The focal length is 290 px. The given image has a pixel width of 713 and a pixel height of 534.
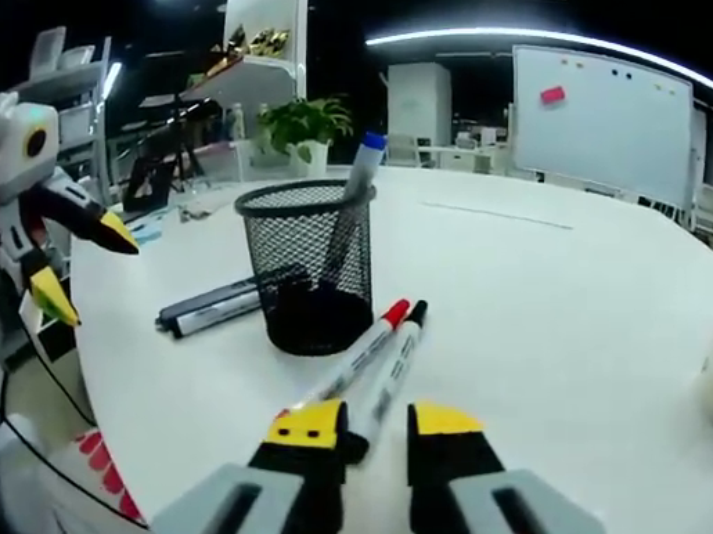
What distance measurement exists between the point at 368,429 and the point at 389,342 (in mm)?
75

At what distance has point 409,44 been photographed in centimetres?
409.0

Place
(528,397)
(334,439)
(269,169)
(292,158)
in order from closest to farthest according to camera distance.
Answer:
(334,439) < (528,397) < (292,158) < (269,169)

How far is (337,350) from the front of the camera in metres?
0.18

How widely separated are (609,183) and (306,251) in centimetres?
133.1

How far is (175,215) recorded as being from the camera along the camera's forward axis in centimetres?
64.6

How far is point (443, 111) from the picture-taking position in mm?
5037

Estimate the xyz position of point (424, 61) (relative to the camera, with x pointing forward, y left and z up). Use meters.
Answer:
(4.548, -1.240, 4.022)

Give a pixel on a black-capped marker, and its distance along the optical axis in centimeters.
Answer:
[395, 360], 16.0 centimeters

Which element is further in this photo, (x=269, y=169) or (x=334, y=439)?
(x=269, y=169)

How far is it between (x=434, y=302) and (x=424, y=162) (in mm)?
3699

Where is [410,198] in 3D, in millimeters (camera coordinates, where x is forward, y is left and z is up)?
(605, -114, 147)

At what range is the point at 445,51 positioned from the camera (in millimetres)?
4089

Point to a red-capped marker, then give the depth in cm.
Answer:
(370, 343), 17.3 cm

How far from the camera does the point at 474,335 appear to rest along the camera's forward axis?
18.9cm

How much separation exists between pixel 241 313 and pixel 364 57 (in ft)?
18.26

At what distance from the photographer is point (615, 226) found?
42.4 centimetres

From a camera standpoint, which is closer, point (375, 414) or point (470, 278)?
point (375, 414)

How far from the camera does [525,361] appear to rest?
157 millimetres
